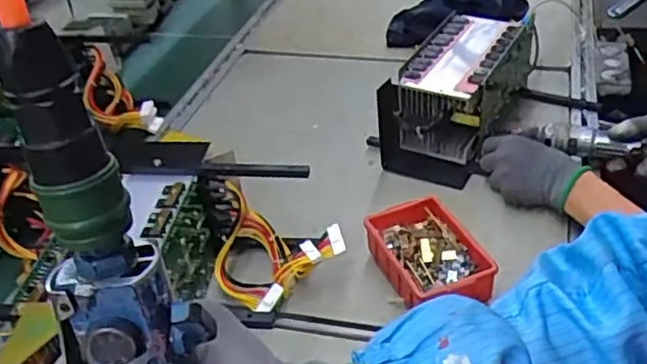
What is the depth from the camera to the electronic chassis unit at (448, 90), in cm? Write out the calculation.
Edge pixels: (532, 11), (432, 183)
Actual size parallel to the image plane ≈ 29.4 cm
Size in pixels = √((532 − 432)² + (183 − 11)²) = 199 px
Focal length ≈ 650 px
Depth = focal length × actual size / size in pixels = 650 × 29.4 / 199 = 96.0 cm
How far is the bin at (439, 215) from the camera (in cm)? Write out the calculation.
Edge pixels: (370, 254), (489, 254)
Actual size parallel to the image plane ≈ 13.7 cm
Size in pixels = 489 − 370 = 119 px
Depth = focal length × actual size / size in pixels = 650 × 13.7 / 119 = 74.8 cm
